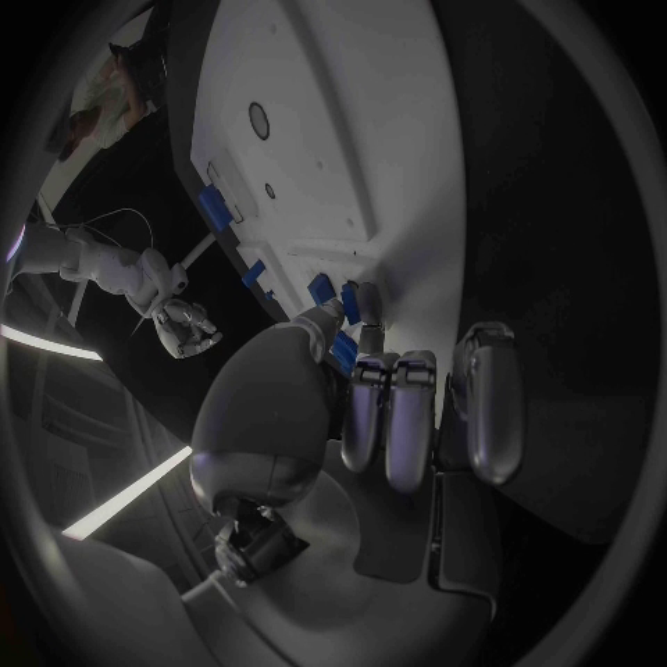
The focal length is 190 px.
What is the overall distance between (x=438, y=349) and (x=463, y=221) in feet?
0.281

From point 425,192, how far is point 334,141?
4.6cm

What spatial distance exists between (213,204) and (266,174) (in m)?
0.173

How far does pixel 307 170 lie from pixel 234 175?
0.131m

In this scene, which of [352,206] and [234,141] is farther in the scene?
[234,141]

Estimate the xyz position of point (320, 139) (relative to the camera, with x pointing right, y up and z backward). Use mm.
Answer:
(-8, 77, -74)

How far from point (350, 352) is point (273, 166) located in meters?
0.190

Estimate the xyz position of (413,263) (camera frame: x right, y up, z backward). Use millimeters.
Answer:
(45, 33, -100)

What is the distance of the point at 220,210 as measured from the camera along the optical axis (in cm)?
23.3

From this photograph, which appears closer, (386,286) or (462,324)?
(462,324)

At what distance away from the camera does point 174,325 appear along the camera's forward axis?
1.076 ft

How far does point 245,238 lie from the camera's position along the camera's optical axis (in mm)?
297

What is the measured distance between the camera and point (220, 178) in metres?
0.155

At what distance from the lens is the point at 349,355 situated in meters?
0.254

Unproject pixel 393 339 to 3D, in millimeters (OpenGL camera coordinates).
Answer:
(54, -4, -173)

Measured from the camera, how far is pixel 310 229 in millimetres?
136

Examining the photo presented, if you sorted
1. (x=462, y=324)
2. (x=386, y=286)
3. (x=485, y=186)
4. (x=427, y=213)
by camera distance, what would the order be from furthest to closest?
(x=386, y=286) → (x=462, y=324) → (x=427, y=213) → (x=485, y=186)

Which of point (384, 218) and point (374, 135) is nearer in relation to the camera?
point (374, 135)

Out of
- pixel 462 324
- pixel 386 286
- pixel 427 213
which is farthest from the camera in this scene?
pixel 386 286

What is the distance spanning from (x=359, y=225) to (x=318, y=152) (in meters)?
0.039

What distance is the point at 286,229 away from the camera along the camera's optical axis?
0.160m

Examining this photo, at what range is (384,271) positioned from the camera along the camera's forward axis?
12.3cm

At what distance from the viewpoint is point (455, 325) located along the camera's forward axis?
0.105m
